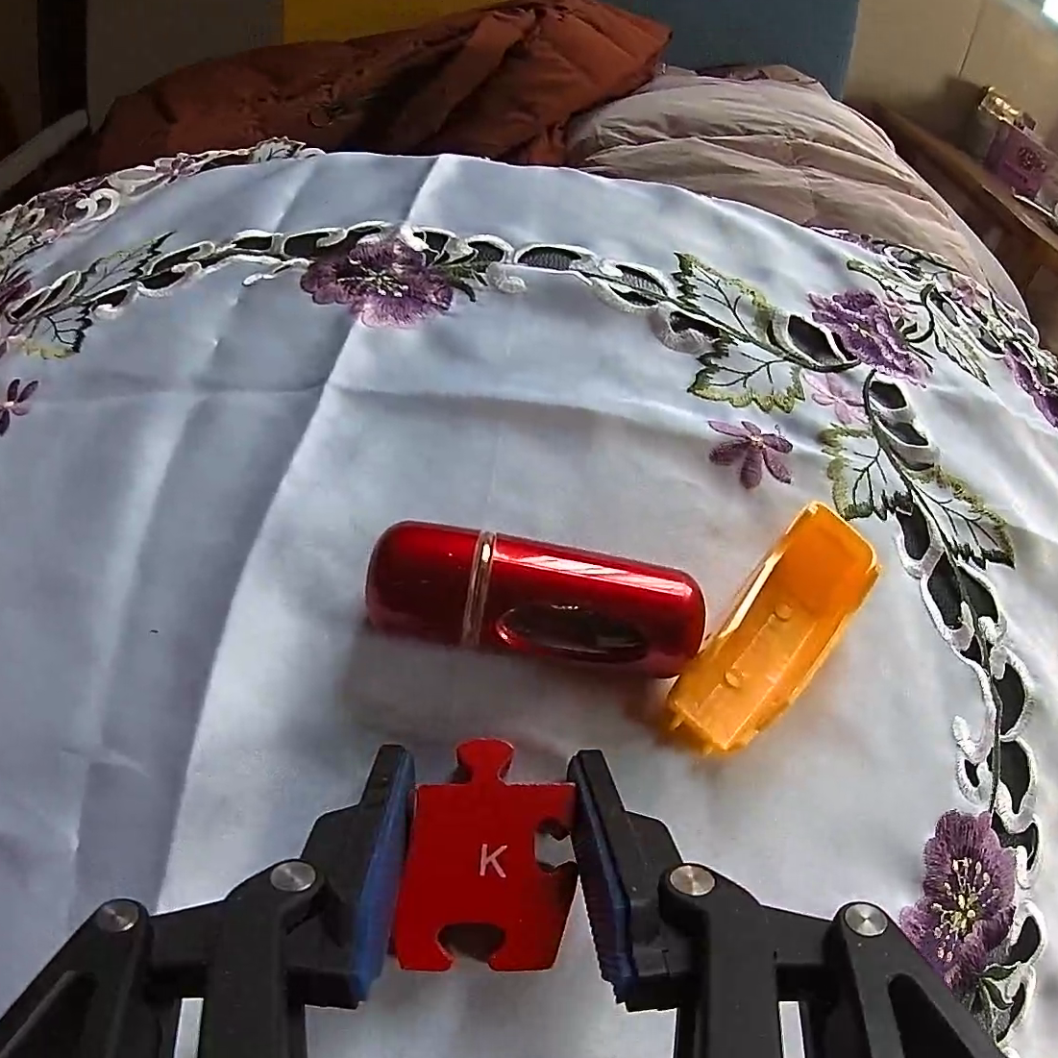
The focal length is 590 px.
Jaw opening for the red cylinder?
about 2.3 centimetres
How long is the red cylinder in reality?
about 7.0 centimetres
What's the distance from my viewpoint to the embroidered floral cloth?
about 12.3 centimetres
